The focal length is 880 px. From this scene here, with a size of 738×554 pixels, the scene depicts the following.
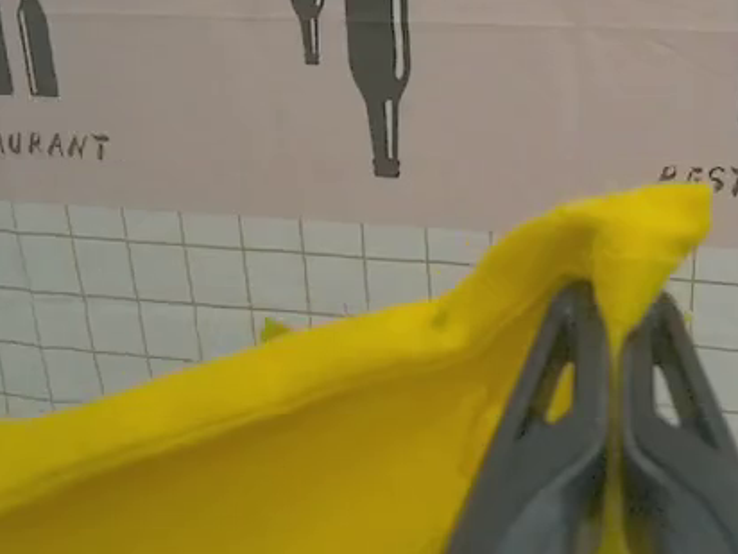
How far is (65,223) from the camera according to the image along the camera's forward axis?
77.3cm

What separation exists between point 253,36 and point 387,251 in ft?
0.595

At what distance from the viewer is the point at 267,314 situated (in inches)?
28.76

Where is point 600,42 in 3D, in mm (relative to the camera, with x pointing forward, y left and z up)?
(571, -154, 157)

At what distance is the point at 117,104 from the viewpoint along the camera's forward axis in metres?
0.720

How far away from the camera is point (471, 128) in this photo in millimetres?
626

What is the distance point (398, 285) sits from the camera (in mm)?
682

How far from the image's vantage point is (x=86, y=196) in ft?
2.487

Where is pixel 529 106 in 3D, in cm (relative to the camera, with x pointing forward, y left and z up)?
(60.5, -11.1, 11.7)

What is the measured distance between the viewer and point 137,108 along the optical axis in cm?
71.5

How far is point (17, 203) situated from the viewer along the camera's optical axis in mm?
784

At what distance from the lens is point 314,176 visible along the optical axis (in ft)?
2.239

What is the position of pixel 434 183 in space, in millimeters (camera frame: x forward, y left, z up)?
(649, -49, 66)
